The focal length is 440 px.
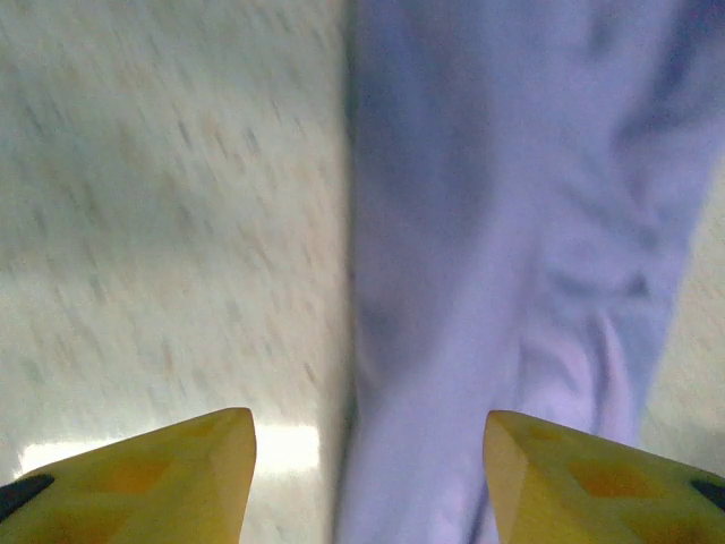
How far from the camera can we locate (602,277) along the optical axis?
21.9 centimetres

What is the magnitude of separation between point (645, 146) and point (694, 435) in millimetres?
278

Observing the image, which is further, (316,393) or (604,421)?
(604,421)

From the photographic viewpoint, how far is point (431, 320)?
0.559ft

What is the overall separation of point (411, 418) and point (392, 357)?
1.31 inches

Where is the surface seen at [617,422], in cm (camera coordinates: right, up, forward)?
(15.9, -9.4, 27.1)

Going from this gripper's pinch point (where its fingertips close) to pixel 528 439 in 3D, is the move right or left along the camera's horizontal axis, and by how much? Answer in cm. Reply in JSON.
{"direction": "right", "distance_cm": 2.7}

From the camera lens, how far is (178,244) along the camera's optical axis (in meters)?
0.117

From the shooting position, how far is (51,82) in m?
0.094

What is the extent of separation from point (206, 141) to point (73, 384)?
0.239 ft

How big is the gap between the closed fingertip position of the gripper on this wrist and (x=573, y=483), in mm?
42

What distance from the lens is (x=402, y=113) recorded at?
5.28 inches

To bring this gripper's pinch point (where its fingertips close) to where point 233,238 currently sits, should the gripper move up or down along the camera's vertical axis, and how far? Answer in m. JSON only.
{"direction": "up", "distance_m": 0.043}

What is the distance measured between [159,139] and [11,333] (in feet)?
0.192

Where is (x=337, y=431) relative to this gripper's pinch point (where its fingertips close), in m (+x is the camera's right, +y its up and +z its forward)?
(-0.011, -0.025, 0.071)

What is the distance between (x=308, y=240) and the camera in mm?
135

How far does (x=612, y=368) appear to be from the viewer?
0.249 metres

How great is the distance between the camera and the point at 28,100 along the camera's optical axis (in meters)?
0.094

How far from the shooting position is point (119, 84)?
10.0cm

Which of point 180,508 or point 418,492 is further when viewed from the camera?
point 418,492

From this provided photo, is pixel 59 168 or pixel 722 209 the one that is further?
pixel 722 209

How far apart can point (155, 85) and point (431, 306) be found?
0.115 meters

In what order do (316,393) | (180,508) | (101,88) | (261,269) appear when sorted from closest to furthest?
(180,508) → (101,88) → (261,269) → (316,393)

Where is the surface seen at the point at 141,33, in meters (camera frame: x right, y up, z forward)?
(-0.050, 0.054, 0.099)

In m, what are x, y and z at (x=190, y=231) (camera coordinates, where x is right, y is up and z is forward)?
(-0.046, 0.011, 0.118)

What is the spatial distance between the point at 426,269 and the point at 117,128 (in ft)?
0.346

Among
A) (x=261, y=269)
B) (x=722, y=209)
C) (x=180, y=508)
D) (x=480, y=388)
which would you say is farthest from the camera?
(x=722, y=209)
